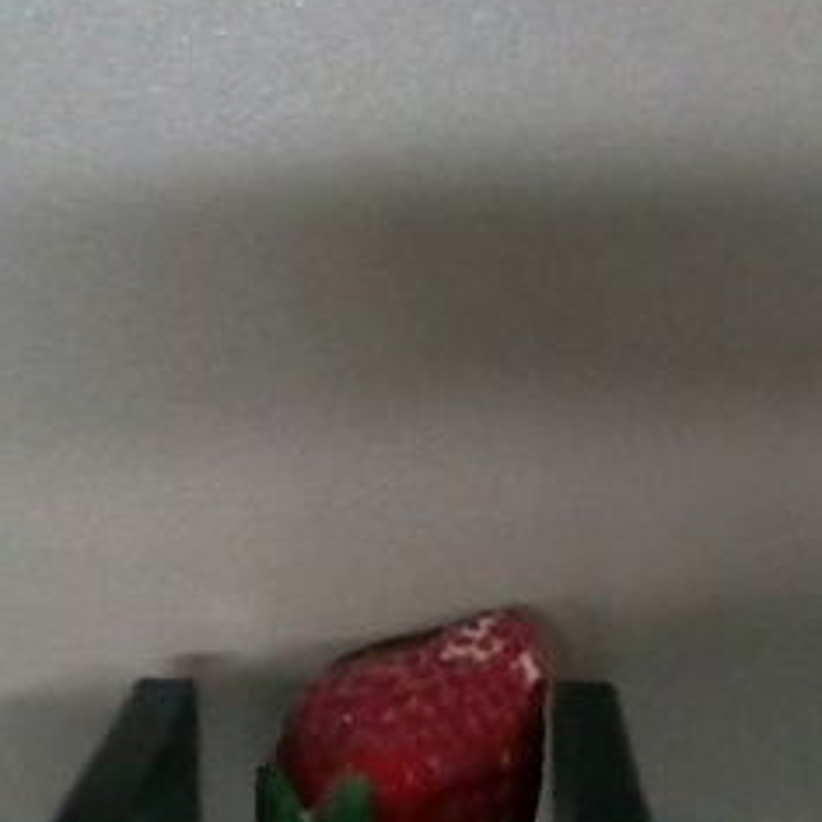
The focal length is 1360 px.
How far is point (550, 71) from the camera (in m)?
0.150
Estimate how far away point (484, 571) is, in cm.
15.9
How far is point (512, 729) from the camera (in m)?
0.146
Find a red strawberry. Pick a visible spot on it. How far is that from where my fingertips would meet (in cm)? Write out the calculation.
Where the fingertips would meet: pixel (370, 758), depth ≈ 16.4 cm
Red strawberry: pixel (411, 757), depth ≈ 13.9 cm
Forward = object depth - fingertip depth = 13.9 - 16.4 = -2.5 cm
Right of the fingertips ≈ 0.6 cm
Down from the fingertips ≈ -1.0 cm
Distance = √(forward² + right² + down²) = √((-2.5)² + 0.6² + (-1.0)²) = 2.8 cm
